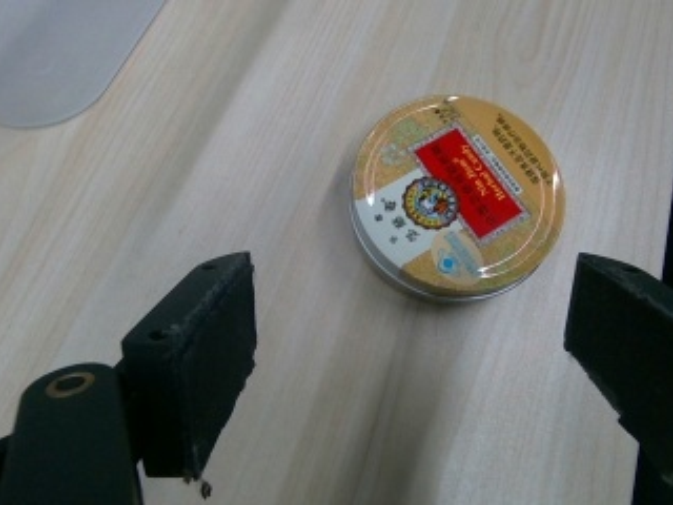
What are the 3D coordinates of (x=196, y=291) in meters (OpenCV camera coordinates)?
(-0.024, 0.007, 0.083)

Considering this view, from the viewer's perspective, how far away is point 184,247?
16.4 cm

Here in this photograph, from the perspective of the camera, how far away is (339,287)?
0.159 metres

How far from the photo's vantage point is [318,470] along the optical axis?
142 millimetres

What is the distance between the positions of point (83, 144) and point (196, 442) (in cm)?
14.5

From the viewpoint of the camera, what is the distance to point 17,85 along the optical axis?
184 mm

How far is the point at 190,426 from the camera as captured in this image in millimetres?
71

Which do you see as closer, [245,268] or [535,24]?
[245,268]

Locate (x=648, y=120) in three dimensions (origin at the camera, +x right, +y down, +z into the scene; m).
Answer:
(0.131, -0.055, 0.181)

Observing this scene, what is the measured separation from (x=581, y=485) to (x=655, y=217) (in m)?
0.103

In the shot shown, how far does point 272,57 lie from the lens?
0.190 meters

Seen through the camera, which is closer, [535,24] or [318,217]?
[318,217]

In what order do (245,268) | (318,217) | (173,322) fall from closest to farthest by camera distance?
(173,322), (245,268), (318,217)

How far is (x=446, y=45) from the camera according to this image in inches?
7.56

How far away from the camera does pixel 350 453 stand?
0.471 feet

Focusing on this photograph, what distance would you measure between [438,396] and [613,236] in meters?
0.091

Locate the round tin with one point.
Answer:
(457, 194)
